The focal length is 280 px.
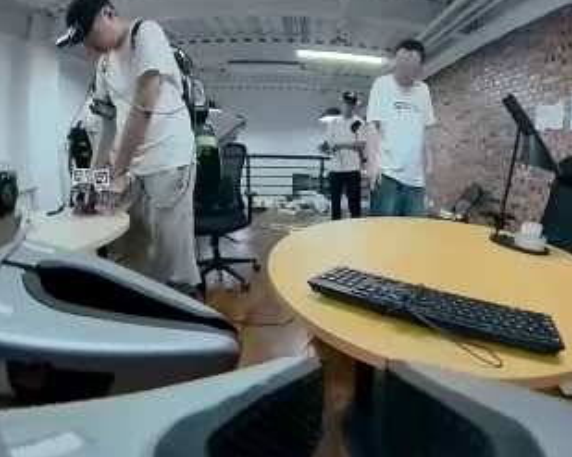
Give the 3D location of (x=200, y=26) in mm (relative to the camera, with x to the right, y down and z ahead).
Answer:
(-1464, -3084, 3861)

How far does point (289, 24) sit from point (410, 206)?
3.65 metres

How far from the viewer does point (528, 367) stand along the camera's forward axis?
0.27 m

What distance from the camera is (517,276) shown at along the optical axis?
21.58 inches

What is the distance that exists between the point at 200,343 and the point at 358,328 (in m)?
0.37

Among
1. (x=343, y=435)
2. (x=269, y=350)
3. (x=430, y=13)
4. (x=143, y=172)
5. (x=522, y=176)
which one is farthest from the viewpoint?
(x=430, y=13)

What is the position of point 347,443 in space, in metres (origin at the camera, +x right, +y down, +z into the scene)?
(0.191, 0.817, 0.900)

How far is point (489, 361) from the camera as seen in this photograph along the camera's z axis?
304 millimetres

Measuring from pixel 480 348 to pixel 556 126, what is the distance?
2225mm

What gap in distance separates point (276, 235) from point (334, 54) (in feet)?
8.43

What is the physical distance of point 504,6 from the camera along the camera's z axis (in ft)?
5.79

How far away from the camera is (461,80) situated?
2751 millimetres

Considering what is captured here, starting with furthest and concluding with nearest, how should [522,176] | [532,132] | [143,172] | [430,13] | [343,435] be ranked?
[430,13], [522,176], [143,172], [343,435], [532,132]

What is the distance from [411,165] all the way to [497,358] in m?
1.51

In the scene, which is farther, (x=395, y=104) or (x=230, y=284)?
(x=230, y=284)

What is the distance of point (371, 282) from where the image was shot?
51.2 cm

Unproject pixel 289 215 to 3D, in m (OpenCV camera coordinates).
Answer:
(0.054, -0.210, 4.579)

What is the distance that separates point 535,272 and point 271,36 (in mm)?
4985

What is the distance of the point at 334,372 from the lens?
1293 millimetres

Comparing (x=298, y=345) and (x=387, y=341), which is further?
(x=298, y=345)

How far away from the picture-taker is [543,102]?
59.34 inches

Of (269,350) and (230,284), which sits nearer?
(269,350)

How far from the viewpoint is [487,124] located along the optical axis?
90.84 inches
